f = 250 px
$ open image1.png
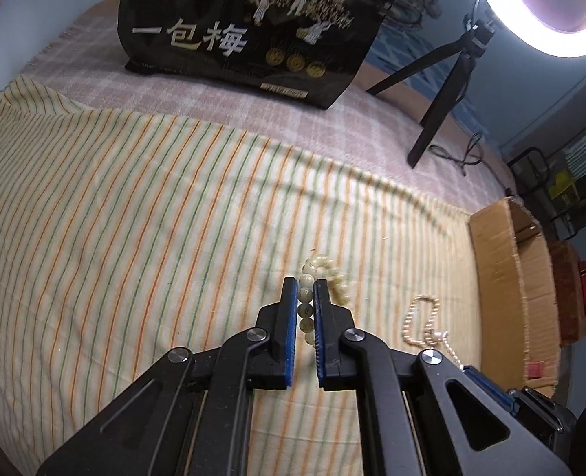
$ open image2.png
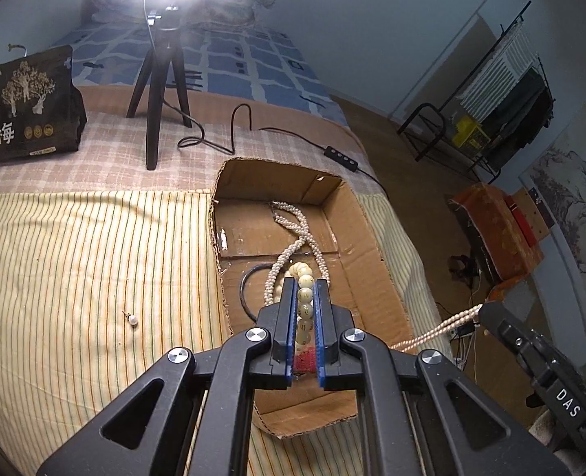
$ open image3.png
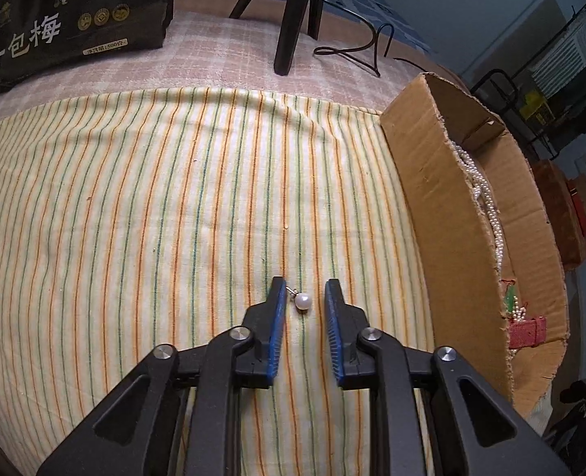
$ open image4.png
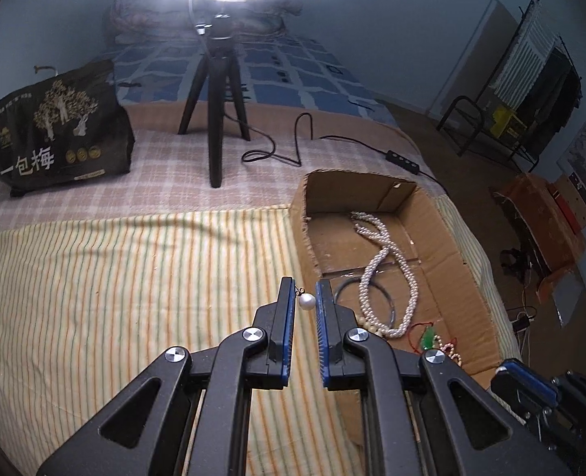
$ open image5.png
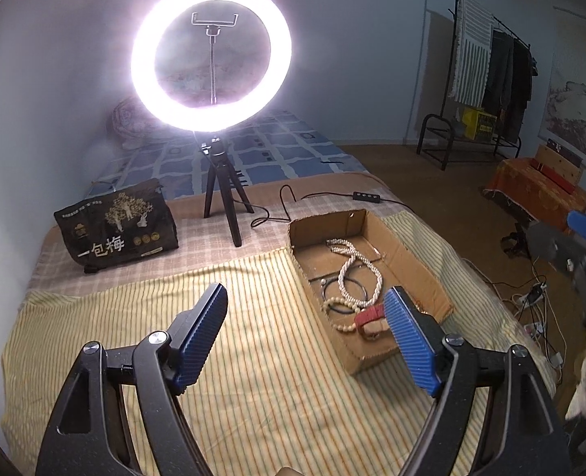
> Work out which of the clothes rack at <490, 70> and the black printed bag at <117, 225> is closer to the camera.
The black printed bag.
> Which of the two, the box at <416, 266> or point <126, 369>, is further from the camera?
The box at <416, 266>.
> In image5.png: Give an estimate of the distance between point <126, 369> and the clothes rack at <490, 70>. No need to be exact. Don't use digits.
Two thousand five hundred twenty-two millimetres.
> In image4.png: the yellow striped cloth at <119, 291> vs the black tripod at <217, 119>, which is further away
The black tripod.
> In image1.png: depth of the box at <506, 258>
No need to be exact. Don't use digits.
One hundred eighty-three millimetres.
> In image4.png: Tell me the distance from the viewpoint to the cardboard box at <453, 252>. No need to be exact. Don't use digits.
Two hundred forty-two millimetres.
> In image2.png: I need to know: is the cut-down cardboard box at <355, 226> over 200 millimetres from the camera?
Yes.
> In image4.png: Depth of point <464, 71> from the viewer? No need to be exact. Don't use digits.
One thousand three hundred twenty-five millimetres.
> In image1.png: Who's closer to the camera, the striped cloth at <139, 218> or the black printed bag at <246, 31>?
The striped cloth.
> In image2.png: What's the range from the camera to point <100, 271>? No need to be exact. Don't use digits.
One hundred eighty-six millimetres.
